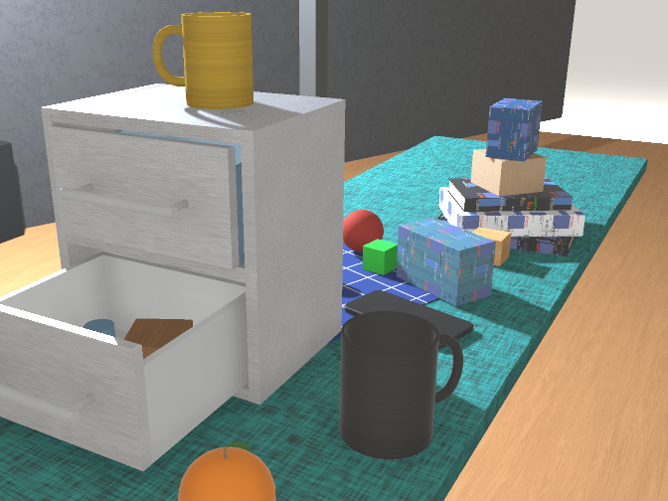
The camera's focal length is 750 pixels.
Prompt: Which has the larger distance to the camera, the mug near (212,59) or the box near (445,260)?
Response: the box

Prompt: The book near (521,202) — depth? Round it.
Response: approximately 120 centimeters

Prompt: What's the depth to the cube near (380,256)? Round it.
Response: approximately 109 centimeters

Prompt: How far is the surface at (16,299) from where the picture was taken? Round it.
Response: approximately 75 centimeters

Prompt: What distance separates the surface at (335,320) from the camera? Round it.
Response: approximately 90 centimeters

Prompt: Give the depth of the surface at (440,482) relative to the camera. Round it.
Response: approximately 66 centimeters

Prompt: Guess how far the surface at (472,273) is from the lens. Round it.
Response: approximately 99 centimeters

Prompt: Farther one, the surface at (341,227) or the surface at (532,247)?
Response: the surface at (532,247)

